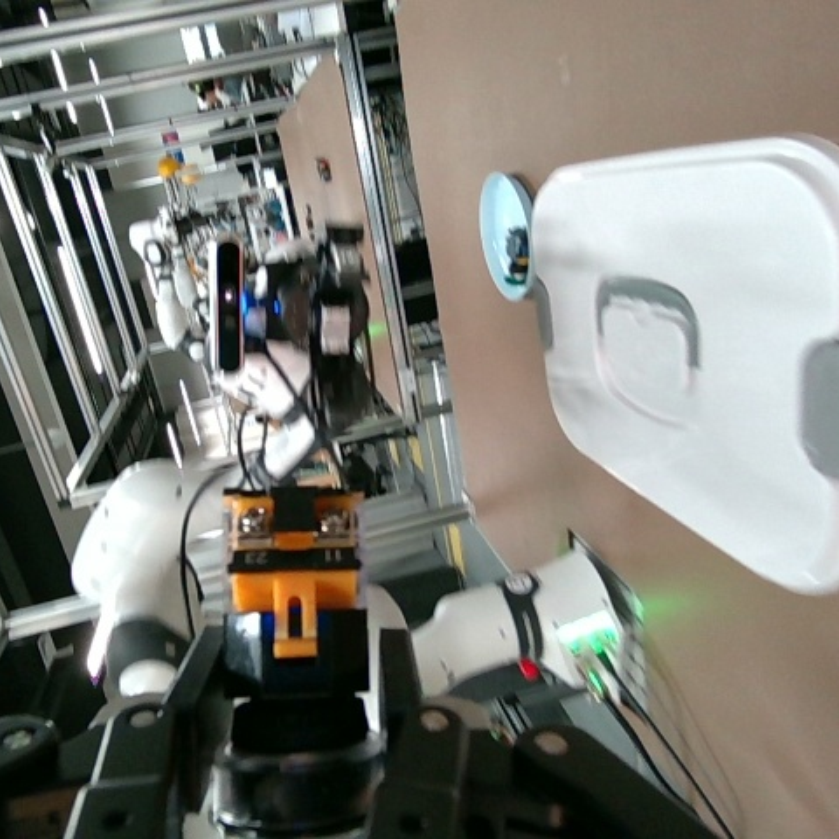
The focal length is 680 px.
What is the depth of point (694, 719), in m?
0.820
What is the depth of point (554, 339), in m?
0.585
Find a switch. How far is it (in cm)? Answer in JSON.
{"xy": [294, 568], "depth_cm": 13.8}
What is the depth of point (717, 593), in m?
0.709
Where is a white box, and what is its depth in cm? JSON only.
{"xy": [715, 367], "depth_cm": 38.1}
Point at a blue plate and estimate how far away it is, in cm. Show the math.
Location: (504, 228)
Endpoints: (504, 173), (509, 299)
Size in the image = sqrt((509 - 504)^2 + (299 - 173)^2) = 126 px
Actual size: about 18.5 cm
Distance from the camera = focal length * actual size / size in the image = 680 * 18.5 / 126 = 99.8 cm
